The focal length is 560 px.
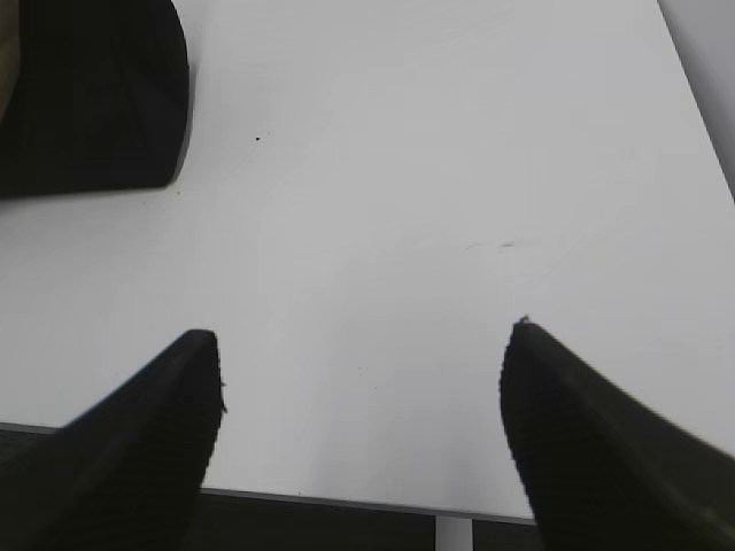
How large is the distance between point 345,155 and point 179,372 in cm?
35.6

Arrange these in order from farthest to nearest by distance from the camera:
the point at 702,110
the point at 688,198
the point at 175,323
the point at 702,110 → the point at 688,198 → the point at 175,323

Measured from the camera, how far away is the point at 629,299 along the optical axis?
374 mm

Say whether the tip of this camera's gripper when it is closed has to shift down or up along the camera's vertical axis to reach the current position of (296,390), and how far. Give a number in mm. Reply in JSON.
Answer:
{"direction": "down", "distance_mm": 57}

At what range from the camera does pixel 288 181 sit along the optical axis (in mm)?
425

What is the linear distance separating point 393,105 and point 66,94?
0.785 ft

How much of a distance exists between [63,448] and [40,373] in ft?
1.045

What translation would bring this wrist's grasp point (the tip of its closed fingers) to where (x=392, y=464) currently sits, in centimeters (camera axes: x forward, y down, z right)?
(19.8, 9.3, 1.4)

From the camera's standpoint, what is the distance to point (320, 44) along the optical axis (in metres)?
0.508

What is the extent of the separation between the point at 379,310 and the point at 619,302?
158 millimetres

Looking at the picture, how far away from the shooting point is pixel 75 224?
406 mm

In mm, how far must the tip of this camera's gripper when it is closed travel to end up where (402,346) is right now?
238

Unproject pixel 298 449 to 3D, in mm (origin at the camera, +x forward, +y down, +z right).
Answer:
(323, 111, -41)

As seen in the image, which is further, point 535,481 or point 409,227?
point 409,227

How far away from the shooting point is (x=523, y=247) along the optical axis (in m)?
0.395

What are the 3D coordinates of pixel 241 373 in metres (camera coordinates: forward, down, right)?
(0.347, 0.073, -0.079)

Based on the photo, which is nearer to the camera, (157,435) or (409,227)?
(157,435)

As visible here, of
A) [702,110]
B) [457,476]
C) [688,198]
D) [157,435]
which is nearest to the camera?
[157,435]

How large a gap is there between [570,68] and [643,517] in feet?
1.602

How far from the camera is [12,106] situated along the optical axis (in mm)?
369

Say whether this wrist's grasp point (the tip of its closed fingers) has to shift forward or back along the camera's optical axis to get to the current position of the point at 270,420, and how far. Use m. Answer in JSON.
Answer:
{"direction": "forward", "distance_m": 0.210}

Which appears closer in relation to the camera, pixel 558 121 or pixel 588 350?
pixel 588 350

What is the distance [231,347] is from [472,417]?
154 millimetres

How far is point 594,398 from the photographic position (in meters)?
0.088

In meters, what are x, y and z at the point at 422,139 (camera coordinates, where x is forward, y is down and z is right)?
(0.448, -0.092, 0.041)

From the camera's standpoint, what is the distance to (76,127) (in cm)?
38.7

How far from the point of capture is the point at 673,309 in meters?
0.371
